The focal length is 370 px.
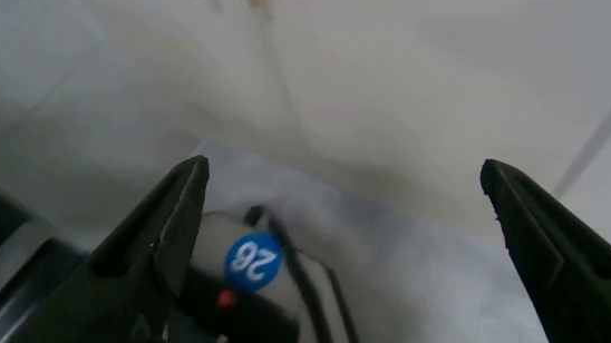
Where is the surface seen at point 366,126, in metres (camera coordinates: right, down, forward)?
(0.085, -0.063, 0.504)

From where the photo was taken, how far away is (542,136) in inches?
13.98

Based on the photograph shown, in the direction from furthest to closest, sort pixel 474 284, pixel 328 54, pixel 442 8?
1. pixel 474 284
2. pixel 328 54
3. pixel 442 8

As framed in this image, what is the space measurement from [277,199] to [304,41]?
1.721 ft

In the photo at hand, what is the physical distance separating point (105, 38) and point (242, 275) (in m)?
0.531

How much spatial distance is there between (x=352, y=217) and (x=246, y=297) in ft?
1.052

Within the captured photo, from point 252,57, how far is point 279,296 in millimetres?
369

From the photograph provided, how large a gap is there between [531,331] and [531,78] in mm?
540

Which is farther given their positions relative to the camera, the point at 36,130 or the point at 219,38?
the point at 36,130

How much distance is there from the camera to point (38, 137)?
709 mm

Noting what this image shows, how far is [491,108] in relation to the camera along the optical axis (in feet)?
1.176

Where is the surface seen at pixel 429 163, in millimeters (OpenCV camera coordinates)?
(173, -12, 499)

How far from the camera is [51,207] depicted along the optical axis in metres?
0.774

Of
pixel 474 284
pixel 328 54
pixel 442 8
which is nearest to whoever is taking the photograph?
pixel 442 8

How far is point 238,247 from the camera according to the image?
2.063ft

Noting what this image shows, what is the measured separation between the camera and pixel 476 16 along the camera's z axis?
0.287 metres

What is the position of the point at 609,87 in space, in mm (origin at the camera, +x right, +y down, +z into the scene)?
(243, -68, 279)

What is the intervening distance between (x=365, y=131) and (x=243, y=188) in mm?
484

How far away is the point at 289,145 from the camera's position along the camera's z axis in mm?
715

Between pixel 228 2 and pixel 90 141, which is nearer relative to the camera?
pixel 228 2

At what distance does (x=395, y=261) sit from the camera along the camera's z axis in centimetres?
75.2

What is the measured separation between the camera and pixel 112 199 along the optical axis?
882 millimetres

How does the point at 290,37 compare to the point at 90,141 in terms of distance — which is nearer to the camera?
the point at 290,37
